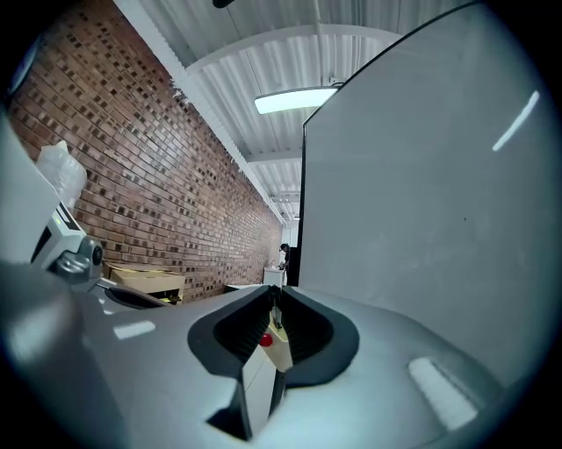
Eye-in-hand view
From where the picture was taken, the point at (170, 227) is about 98 cm away.
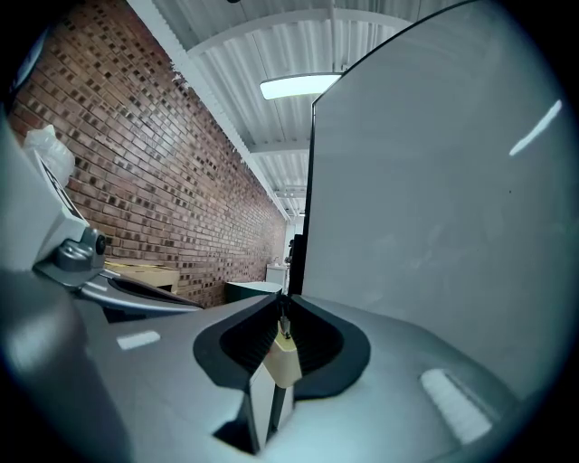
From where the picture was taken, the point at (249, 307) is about 8 cm away.
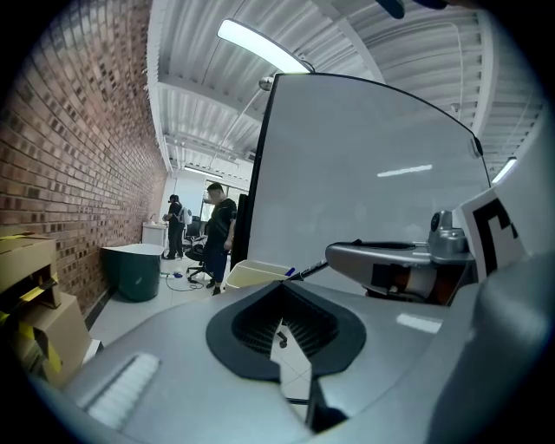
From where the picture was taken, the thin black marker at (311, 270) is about 16 cm away.
